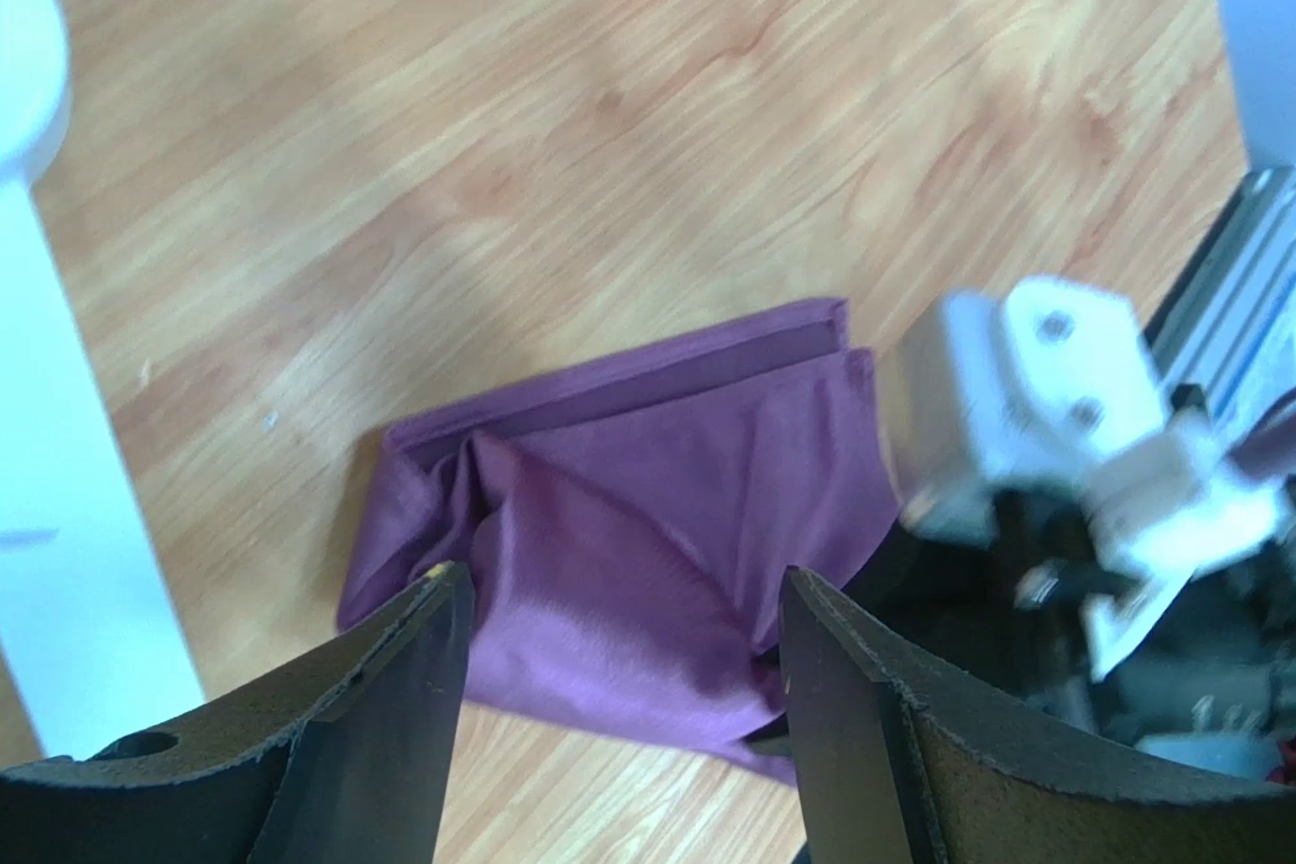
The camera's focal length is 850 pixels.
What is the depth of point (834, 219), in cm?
30.6
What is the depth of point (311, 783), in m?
0.074
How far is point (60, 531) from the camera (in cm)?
16.0
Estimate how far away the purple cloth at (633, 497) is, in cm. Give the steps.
Actual size ≈ 12.1 cm
Opposite edges: (576, 727), (673, 339)
Size in the image = √((673 − 576)² + (727 − 339)²) = 400 px
Distance from the camera = focal length × actual size ÷ size in the image = 850 × 12.1 ÷ 400 = 25.7 cm
